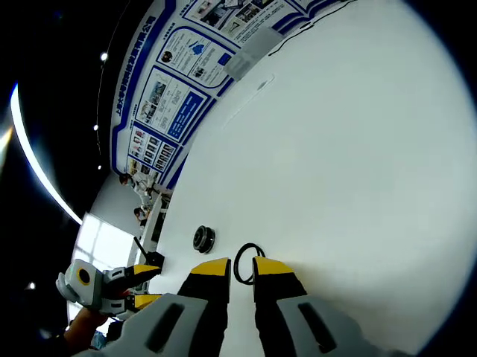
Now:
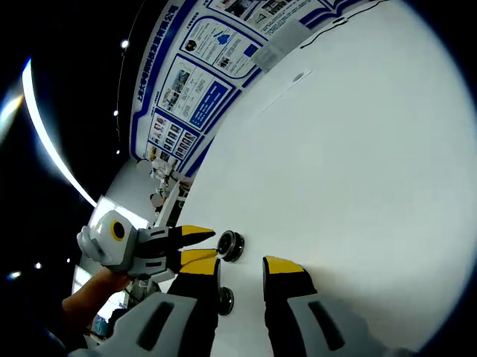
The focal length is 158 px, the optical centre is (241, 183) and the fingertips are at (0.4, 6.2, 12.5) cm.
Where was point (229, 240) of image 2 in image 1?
[201, 234]
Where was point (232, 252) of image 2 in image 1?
[205, 244]
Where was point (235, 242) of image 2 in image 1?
[206, 235]
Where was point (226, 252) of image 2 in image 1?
[200, 244]
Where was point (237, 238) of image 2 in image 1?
[208, 231]
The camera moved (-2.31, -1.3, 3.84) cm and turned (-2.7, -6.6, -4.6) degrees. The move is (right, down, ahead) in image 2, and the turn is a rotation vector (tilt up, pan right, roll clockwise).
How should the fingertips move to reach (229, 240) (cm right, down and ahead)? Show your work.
Same point in image 1: (201, 234)
Lens distortion: small
Without the rotation = (201, 234) rotated by (2.7, 6.6, 4.6) degrees = (217, 222)
Disparity in y = 222 - 240 = -18 px
Pixels from centre = 222 - 183 = 39 px
Depth = (focal length * move down - pixels from centre * move ahead) / disparity = (158 * (-1.3) - 39 * 3.84) / (-18) = (-205.4 - 149.76) / (-18) = -355.16 / (-18) = 19.7 cm
Right of the camera ~ -1.6 cm
Down from the camera ~ 7.4 cm
From the fingertips = (right, down, depth) - fingertips = (-1.6, 7.4, 19.7) - (0.4, 6.2, 12.5) = (-2.0, 1.2, 7.2) cm
If I closed now, would that point be between the fingertips? no
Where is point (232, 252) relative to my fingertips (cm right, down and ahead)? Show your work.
Same point in image 1: (205, 244)
Lens distortion: small
Without the rotation = (205, 244) rotated by (2.7, 6.6, 4.6) degrees = (220, 232)
Disparity in y = 232 - 252 = -20 px
Pixels from centre = 232 - 183 = 49 px
Depth = (focal length * move down - pixels from centre * move ahead) / disparity = (158 * (-1.3) - 49 * 3.84) / (-20) = (-205.4 - 188.16) / (-20) = -393.56 / (-20) = 19.7 cm
Right of the camera ~ -1.1 cm
Down from the camera ~ 9.1 cm
From the fingertips = (right, down, depth) - fingertips = (-1.1, 9.1, 19.7) - (0.4, 6.2, 12.5) = (-1.5, 2.9, 7.2) cm
If I closed now, would that point be between the fingertips? no
